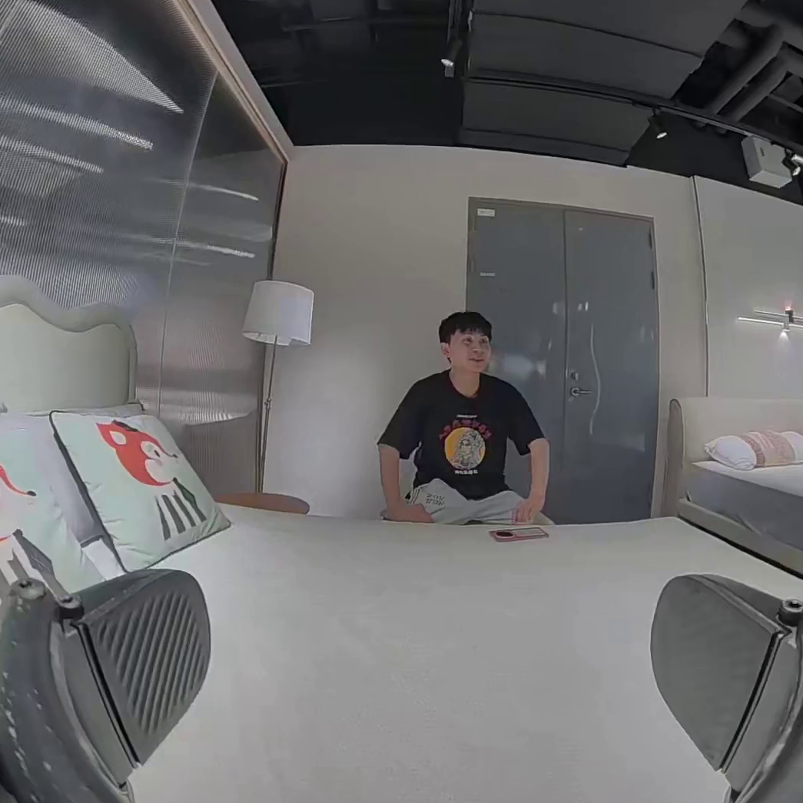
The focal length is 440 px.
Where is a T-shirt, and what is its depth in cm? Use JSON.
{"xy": [459, 436], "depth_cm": 167.8}
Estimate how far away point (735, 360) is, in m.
2.93
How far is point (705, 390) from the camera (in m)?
2.93
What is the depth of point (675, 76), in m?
1.91
